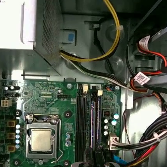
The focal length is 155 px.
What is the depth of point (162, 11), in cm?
15.9
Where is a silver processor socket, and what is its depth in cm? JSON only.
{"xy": [41, 140], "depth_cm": 22.6}
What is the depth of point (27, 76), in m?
0.234
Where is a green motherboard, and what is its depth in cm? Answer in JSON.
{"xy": [44, 97], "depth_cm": 23.2}
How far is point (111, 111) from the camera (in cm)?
23.5
